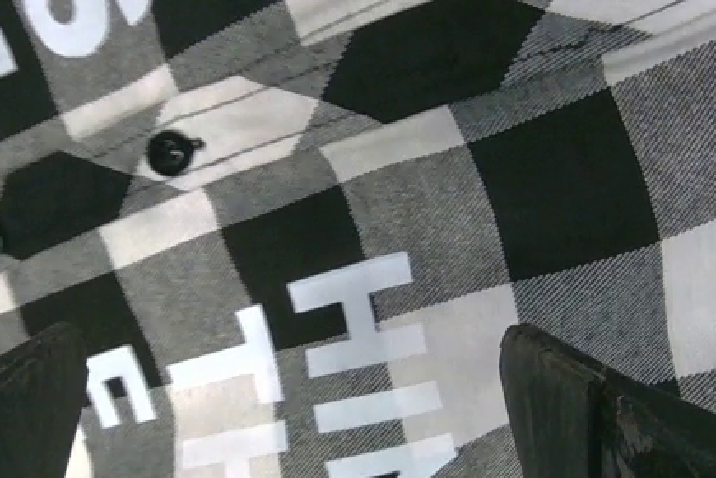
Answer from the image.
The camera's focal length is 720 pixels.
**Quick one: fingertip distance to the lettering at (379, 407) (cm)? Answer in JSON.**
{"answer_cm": 5.3}

